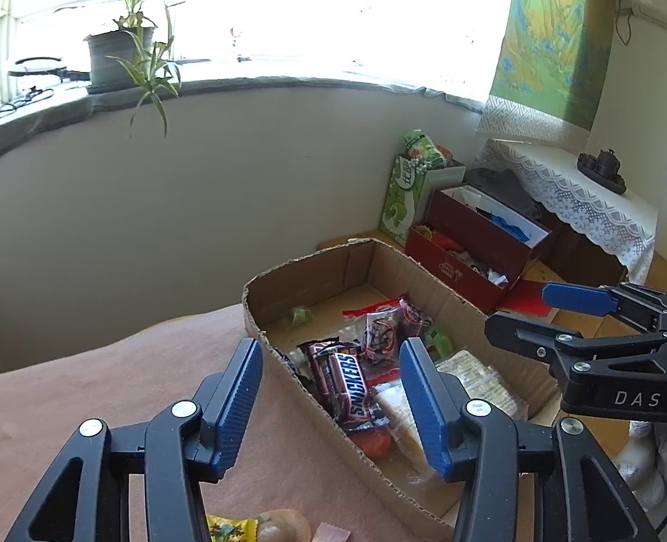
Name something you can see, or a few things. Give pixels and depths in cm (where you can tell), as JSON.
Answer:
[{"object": "yellow packet", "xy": [231, 534], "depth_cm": 16.1}, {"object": "round brown candy", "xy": [276, 537], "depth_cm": 16.2}, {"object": "pink blanket", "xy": [43, 414]}]

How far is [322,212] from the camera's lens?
845 mm

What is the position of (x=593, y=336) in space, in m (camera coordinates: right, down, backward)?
(0.750, 0.197, -0.720)

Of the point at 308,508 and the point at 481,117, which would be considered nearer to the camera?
the point at 308,508

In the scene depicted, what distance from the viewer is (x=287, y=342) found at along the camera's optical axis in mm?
307

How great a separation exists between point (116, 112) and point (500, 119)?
3.719 feet

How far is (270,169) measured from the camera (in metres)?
0.688

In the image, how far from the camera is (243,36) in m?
1.057

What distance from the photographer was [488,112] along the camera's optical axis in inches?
35.85

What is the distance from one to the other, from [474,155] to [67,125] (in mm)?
1178

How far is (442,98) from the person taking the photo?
0.820 metres

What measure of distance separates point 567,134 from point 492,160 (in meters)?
0.805

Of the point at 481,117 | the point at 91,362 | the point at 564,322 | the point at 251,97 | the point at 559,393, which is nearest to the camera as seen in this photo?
the point at 559,393

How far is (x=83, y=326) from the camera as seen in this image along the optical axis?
610mm

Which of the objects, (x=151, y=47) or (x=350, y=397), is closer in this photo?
(x=350, y=397)

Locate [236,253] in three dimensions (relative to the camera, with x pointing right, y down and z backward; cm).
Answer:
(-23.1, -4.2, -76.5)

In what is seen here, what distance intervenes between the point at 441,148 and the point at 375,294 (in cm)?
69.6

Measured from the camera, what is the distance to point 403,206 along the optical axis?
89.6cm
